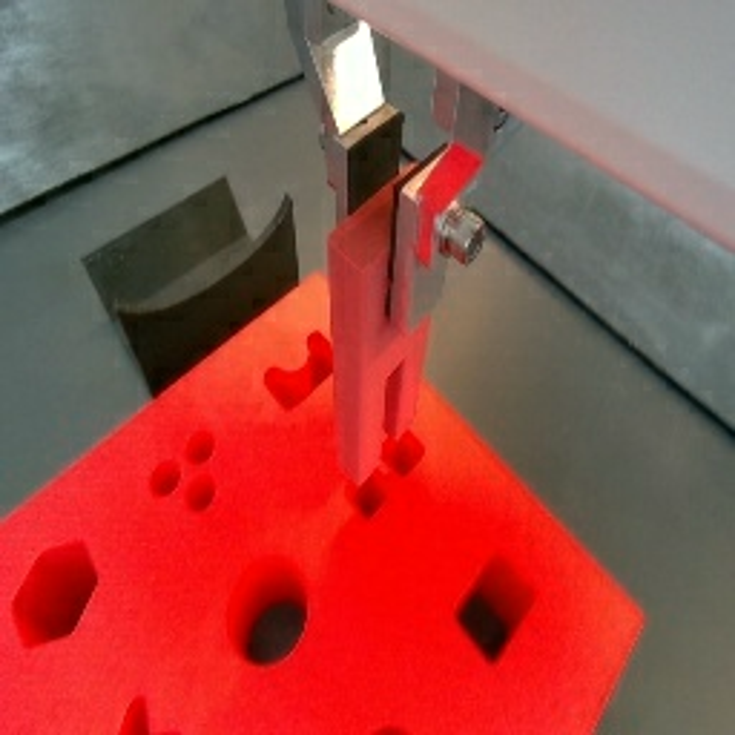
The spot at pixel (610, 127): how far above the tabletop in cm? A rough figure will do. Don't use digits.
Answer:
twenty-two centimetres
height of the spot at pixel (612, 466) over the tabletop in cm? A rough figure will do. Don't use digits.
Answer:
zero centimetres
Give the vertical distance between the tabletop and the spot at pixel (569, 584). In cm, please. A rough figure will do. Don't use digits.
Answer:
five centimetres
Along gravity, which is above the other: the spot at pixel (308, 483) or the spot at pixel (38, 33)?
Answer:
the spot at pixel (38, 33)
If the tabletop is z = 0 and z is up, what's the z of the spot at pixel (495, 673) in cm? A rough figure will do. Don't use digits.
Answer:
five centimetres
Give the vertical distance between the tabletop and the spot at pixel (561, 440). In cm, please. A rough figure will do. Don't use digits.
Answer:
zero centimetres
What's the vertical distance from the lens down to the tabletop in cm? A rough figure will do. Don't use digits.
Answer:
twenty-five centimetres
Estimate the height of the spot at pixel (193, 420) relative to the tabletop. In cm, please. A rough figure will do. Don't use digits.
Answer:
five centimetres
